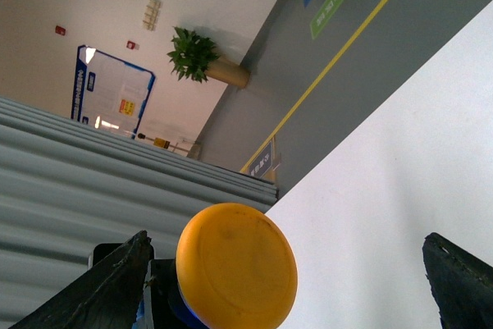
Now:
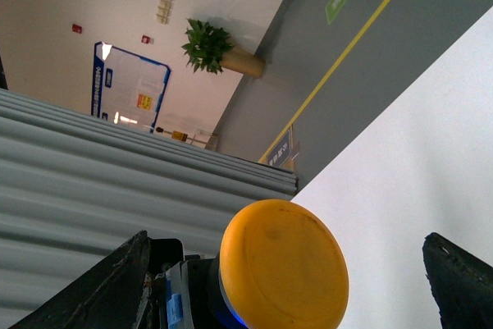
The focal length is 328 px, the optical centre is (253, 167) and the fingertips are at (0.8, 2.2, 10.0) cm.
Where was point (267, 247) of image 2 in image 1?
[221, 245]
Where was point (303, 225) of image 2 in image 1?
[257, 227]
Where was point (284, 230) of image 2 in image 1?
[238, 230]
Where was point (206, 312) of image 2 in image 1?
[167, 309]
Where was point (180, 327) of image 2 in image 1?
[141, 323]
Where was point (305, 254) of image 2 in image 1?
[257, 253]
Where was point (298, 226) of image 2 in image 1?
[253, 227]
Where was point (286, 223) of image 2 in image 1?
[241, 225]
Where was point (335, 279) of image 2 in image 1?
[283, 277]
